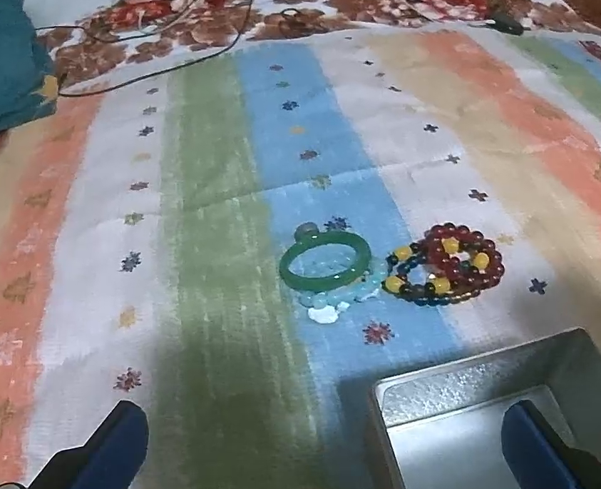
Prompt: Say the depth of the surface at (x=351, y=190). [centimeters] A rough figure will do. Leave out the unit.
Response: 42

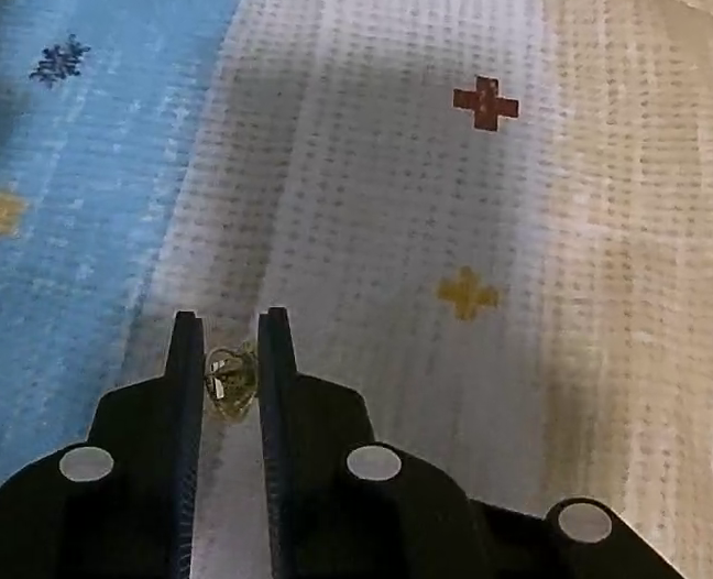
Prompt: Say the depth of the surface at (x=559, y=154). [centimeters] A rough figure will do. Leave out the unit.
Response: 19

